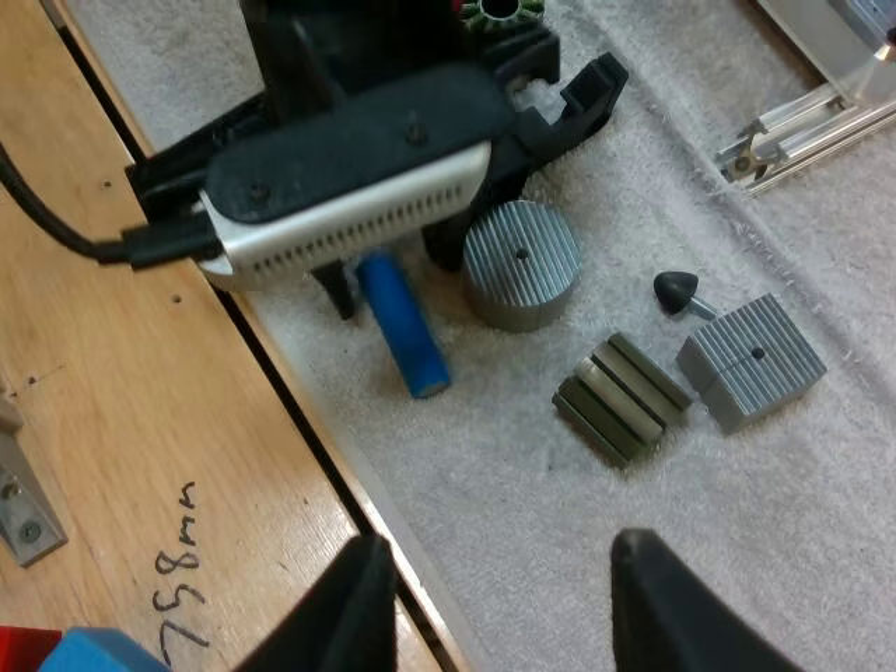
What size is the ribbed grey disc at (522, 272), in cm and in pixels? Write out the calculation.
Physical span ≈ 5.5 cm
Edge pixels: (522, 200), (522, 331)
Span in the image = 331 - 200 = 131 px
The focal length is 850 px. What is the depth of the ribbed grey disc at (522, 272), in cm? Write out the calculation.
Distance = focal length * physical span / span in the image = 850 * 5.5 / 131 = 35.7 cm
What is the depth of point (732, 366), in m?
0.340
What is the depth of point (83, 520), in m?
0.346
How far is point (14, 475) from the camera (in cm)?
34.1
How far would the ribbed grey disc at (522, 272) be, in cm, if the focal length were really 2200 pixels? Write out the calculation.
Distance = focal length * physical span / span in the image = 2200 * 5.5 / 131 = 92.4 cm
